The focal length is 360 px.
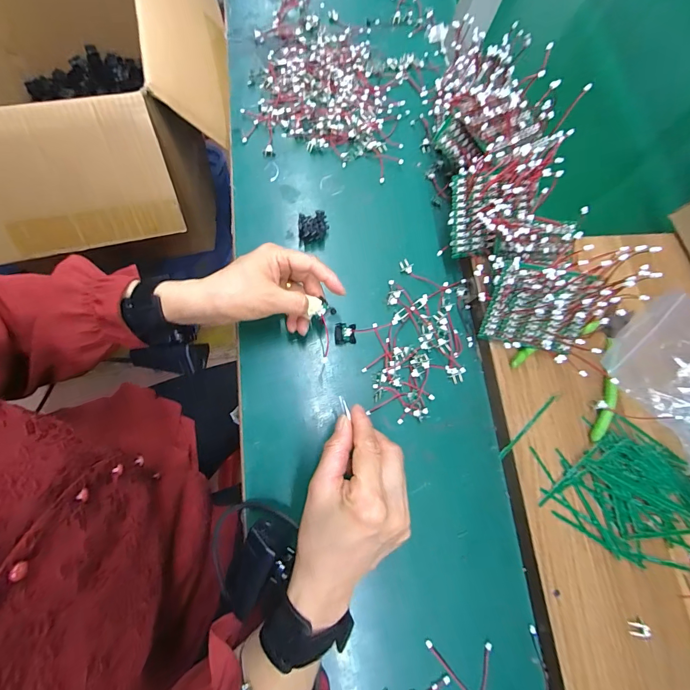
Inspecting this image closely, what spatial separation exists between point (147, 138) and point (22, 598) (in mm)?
489

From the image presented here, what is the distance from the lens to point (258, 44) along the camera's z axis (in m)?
0.461

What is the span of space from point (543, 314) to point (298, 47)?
1.520 ft

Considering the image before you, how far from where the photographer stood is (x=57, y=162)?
1.430 feet

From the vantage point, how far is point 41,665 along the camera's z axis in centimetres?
19.4

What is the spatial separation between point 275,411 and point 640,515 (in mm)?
352

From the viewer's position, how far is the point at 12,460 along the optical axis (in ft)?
0.719

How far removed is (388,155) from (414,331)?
231 millimetres

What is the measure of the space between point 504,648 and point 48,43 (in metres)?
1.279

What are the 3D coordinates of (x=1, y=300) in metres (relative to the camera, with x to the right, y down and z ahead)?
(-0.279, -0.037, 0.280)

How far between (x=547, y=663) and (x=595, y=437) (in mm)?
198

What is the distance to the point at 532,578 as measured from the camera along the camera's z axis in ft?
1.123

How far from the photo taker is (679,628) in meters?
0.331

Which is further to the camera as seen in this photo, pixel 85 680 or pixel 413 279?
pixel 413 279

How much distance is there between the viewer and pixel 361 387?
373mm

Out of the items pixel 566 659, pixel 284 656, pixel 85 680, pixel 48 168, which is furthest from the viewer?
pixel 48 168

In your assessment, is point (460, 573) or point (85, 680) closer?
point (85, 680)

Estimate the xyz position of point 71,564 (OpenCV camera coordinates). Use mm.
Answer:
(-174, 138, 232)

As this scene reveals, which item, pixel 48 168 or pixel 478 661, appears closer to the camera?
pixel 478 661

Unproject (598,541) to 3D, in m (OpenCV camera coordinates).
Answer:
(0.225, 0.173, 0.338)

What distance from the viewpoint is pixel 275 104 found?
0.435m

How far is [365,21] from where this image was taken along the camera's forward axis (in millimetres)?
487

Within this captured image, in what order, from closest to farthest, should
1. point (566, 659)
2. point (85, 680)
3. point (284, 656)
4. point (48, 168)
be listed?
point (85, 680) < point (284, 656) < point (566, 659) < point (48, 168)
